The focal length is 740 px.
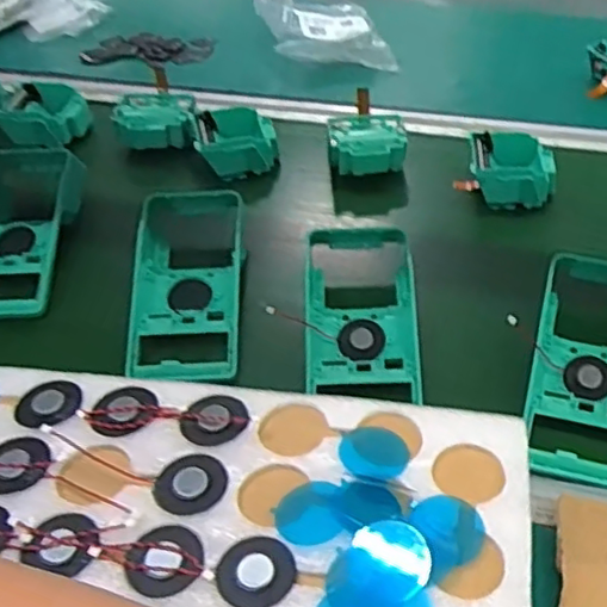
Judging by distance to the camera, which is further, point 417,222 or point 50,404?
point 417,222

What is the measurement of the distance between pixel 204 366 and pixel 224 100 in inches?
15.01

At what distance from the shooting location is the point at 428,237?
715 mm

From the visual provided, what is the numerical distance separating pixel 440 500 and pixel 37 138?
64.7 cm

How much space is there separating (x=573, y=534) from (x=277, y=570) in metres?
0.202

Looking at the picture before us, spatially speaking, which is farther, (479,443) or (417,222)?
(417,222)

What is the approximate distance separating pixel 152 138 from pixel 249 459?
49.4cm

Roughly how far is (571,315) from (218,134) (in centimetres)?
40.5

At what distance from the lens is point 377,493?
13.70 inches

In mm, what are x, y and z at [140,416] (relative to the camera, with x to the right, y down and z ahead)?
(-83, 59, 390)

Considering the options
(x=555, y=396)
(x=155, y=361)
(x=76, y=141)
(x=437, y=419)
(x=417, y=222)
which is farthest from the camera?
(x=76, y=141)

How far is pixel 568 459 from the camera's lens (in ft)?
1.556

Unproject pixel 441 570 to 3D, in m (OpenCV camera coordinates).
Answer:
(0.060, 0.116, 0.314)

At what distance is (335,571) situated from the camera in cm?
31.7

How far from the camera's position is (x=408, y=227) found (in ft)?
2.389

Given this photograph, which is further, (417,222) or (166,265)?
(417,222)

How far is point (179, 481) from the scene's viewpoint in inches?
14.13

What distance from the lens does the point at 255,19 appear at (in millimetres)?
968

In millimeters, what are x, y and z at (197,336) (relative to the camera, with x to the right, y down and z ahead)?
(-80, 27, 580)

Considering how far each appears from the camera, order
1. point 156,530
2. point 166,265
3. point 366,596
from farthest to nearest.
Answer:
point 166,265
point 156,530
point 366,596

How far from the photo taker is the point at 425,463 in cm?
35.8

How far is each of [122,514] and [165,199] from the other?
1.158ft

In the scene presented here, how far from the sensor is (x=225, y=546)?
0.332m
